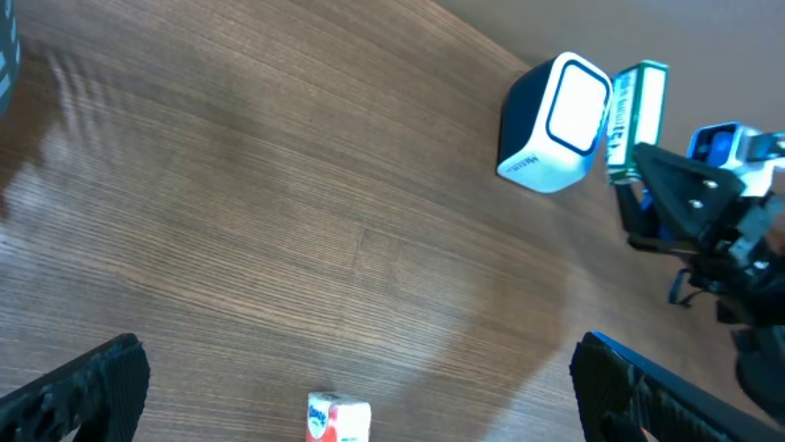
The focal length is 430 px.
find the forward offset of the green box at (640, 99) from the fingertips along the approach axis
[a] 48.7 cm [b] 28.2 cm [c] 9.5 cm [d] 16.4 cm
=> b
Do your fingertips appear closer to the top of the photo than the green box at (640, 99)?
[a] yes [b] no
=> b
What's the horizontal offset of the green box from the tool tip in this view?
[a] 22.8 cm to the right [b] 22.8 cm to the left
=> a
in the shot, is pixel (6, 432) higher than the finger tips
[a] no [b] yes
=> a
